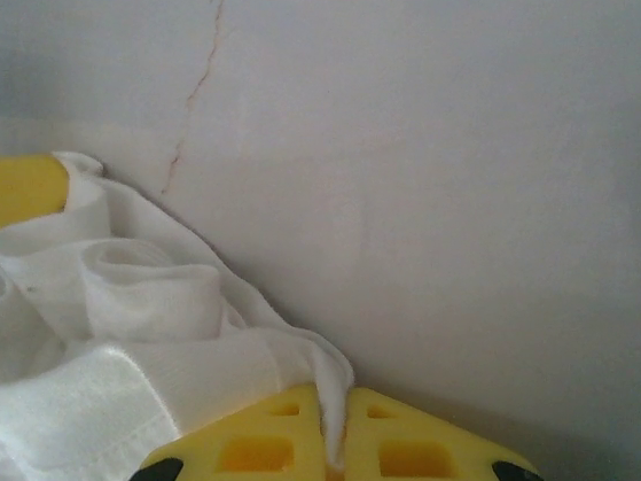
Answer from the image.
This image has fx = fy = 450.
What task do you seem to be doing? Picking up or folding white fabric
Let me check the distance from the cloth at <115, 318> to the point at <264, 366>. Measure in millimeters. 35
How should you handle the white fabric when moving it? Keep a steady grip on its edge and move it slowly so it doesn't slip or snag.
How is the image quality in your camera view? The image is somewhat soft and grainy, with dim, muted lighting.
